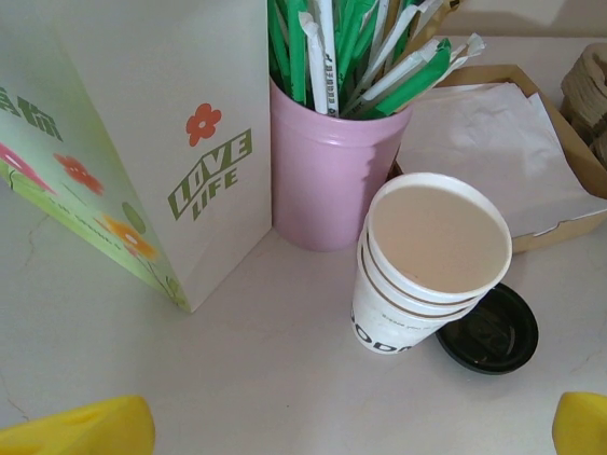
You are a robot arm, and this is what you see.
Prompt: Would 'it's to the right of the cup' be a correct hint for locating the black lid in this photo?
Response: Yes

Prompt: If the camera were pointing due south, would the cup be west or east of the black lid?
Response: East

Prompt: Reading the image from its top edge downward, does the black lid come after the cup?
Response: Yes

